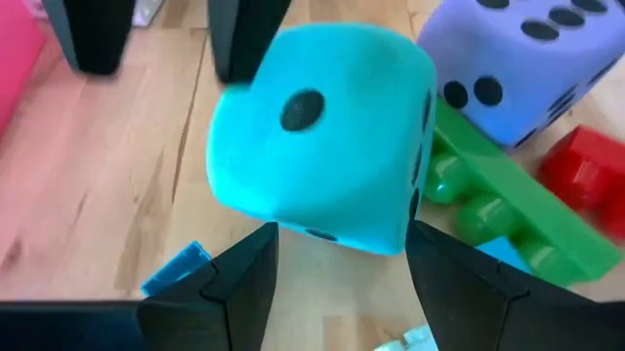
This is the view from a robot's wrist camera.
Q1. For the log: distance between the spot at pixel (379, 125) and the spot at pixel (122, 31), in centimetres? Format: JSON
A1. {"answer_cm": 8}

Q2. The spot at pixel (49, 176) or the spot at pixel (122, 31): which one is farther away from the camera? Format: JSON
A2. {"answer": "spot at pixel (49, 176)"}

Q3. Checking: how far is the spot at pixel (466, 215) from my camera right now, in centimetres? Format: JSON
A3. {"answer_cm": 17}

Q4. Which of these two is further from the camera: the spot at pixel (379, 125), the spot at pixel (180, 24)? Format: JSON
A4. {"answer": "spot at pixel (180, 24)"}

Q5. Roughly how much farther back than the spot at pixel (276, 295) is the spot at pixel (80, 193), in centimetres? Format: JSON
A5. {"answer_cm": 3}

